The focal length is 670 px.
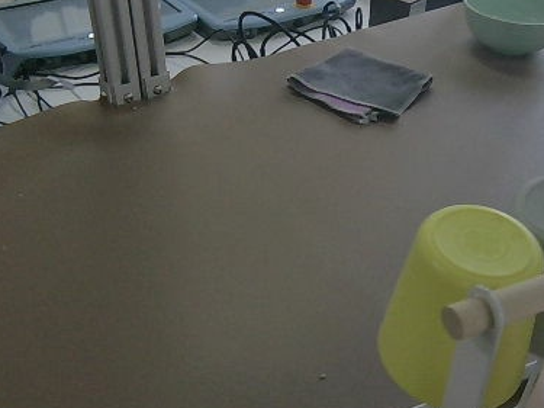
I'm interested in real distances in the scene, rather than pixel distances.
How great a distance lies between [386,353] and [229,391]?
113 millimetres

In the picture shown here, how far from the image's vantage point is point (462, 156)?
64.8cm

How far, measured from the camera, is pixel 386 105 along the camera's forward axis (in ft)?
2.364

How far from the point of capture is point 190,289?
1.501ft

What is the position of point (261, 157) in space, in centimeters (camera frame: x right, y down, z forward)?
(-0.9, -4.2, 60.9)

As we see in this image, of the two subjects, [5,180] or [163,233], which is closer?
[163,233]

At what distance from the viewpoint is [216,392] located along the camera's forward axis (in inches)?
15.70

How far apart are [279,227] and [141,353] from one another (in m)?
0.150

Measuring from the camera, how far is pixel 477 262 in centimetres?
27.8

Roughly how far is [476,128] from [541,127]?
76mm

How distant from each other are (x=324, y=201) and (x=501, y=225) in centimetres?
27.1

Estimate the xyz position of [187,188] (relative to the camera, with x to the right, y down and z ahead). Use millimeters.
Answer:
(-67, -13, 555)

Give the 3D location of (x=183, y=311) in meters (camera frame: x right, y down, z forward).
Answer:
(-0.056, 0.068, 0.442)

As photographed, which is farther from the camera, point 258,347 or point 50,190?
point 50,190

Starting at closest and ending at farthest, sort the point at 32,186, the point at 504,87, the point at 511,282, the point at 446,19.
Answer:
the point at 511,282 → the point at 32,186 → the point at 504,87 → the point at 446,19

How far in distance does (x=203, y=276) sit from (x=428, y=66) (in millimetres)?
458

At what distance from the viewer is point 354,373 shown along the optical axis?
406 millimetres

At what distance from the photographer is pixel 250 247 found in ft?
1.626

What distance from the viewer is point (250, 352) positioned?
16.52 inches

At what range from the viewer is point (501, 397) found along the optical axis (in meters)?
0.291

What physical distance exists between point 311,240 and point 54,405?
207mm

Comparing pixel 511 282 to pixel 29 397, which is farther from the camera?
pixel 29 397

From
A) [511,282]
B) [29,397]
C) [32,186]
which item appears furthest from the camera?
[32,186]
